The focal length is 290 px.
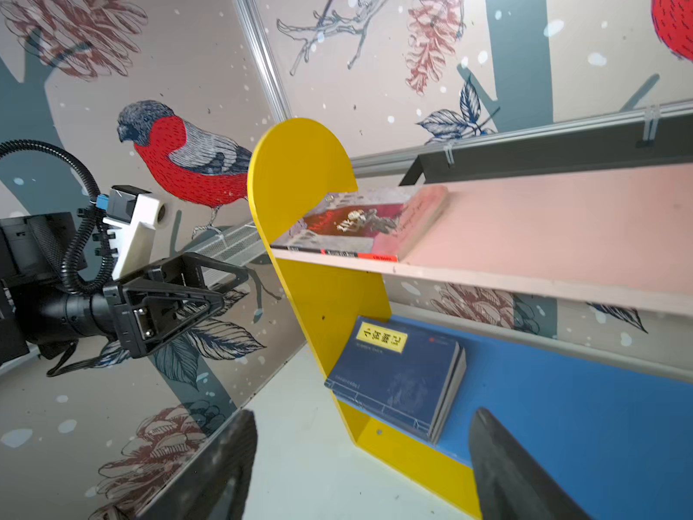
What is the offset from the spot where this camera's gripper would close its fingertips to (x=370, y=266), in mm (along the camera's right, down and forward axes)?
(20, -43, 190)

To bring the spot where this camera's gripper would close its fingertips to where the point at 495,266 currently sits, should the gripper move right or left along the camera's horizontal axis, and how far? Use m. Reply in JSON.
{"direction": "right", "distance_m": 0.108}

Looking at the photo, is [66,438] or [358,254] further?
[66,438]

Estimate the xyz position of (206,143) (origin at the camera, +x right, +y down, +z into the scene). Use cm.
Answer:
(-32.6, -25.5, 70.1)

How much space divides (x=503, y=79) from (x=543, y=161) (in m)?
0.152

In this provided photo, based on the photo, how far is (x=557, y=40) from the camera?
414mm

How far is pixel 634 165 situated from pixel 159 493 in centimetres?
106.4

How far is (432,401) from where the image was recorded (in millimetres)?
384

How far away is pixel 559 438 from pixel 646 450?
0.079 m

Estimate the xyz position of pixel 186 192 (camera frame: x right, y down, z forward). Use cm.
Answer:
(-36.0, -14.4, 68.3)

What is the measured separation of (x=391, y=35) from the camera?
56.3 cm

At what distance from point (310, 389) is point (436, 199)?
1.885ft

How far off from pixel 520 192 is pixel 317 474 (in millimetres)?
557

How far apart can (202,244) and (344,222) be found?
46.4 centimetres

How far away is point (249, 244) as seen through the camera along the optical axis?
2.303 feet

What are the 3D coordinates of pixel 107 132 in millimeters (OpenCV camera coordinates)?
(-452, -227, 581)

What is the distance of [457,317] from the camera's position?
2.575 ft

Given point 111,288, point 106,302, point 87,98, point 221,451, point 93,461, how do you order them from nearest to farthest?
1. point 221,451
2. point 111,288
3. point 106,302
4. point 87,98
5. point 93,461

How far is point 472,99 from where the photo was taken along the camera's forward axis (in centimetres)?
52.6

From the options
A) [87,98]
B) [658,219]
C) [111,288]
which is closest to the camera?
[658,219]

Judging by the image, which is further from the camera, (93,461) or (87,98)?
(93,461)

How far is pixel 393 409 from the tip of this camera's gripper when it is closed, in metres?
0.343

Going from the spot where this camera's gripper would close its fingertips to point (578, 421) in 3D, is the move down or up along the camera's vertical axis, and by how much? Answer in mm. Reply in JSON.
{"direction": "down", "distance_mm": 137}

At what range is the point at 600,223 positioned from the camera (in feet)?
0.713

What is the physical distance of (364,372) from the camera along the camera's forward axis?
0.463m

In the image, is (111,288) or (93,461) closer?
(111,288)

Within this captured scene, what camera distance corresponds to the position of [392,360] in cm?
45.4
